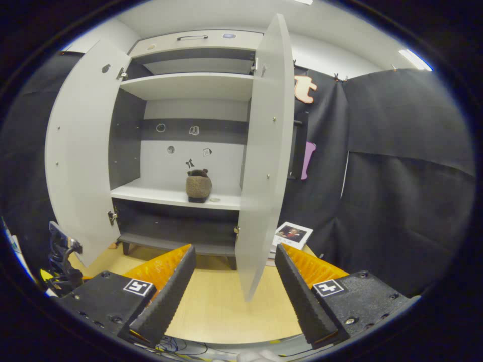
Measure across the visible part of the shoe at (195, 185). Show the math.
Real size ≈ 8.1 cm
Edge pixels: (185, 185), (212, 185)
Size in the image = 212 − 185 = 27 px
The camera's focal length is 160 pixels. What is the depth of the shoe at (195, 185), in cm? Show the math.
Distance = focal length × real size ÷ size in the image = 160 × 8.1 ÷ 27 = 48.0 cm
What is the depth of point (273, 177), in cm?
22.2
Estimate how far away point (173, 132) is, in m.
0.685
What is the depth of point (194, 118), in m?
0.677
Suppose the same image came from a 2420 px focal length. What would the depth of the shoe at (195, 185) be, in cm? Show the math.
Distance = focal length × real size ÷ size in the image = 2420 × 8.1 ÷ 27 = 726.0 cm
